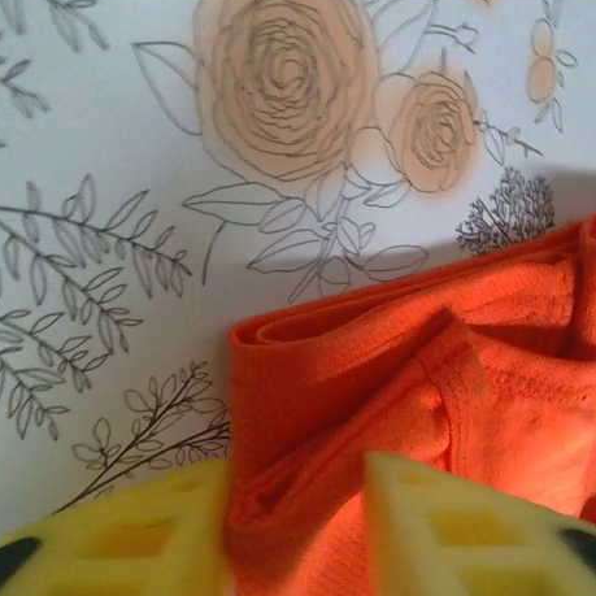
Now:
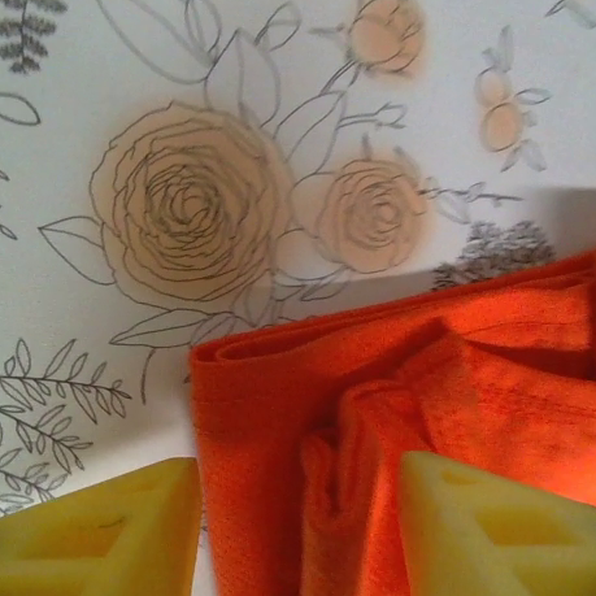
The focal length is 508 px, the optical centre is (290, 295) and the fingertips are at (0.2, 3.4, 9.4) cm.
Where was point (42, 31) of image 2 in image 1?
out of view
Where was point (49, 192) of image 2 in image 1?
[153, 4]
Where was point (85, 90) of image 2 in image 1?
out of view
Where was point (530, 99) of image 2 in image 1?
[564, 60]
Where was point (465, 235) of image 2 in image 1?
[499, 176]
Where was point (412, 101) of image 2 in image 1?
[484, 29]
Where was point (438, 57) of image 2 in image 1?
out of view
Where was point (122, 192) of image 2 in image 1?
[226, 32]
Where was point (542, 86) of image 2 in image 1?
[574, 51]
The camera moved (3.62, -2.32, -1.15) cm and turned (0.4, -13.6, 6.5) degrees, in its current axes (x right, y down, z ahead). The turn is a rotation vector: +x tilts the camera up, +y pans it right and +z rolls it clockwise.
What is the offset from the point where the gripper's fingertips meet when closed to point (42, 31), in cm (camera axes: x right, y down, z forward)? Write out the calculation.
Match in image 1: out of view, so can't triangulate
Depth: about 8.6 cm
Right of the camera = (x - centre x) * depth / focal length = (42 - 290) * 8.6 / 508 = -4.2 cm
Down from the camera = (y - centre y) * depth / focal length = (31 - 295) * 8.6 / 508 = -4.5 cm
From the fingertips = (right, down, depth) - fingertips = (-4.2, -4.5, 8.6) - (0.2, 3.4, 9.4) = (-4.4, -7.9, -0.8) cm
Is that point where the fingertips would close? no
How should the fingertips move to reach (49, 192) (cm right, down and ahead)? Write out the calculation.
Match in image 1: (153, 4)
Lens distortion: small
With the camera's turn undone = (153, 4) rotated by (-0.4, 13.6, -6.5) degrees = (247, 30)
Shift in x = 247 - 49 = 198 px
Pixels from centre = 247 - 290 = -43 px
Depth = (focal length * move right - pixels from centre * move ahead) / shift = (508 * 3.62 - (-43) * (-1.15)) / 198 = (1838.96 - 49.45) / 198 = 1789.51 / 198 = 9.0 cm
Right of the camera = (x - centre x) * depth / focal length = (49 - 290) * 9.0 / 508 = -4.3 cm
Down from the camera = (y - centre y) * depth / focal length = (192 - 295) * 9.0 / 508 = -1.8 cm
From the fingertips = (right, down, depth) - fingertips = (-4.3, -1.8, 9.0) - (0.2, 3.4, 9.4) = (-4.5, -5.2, -0.4) cm
Is that point where the fingertips would close? no
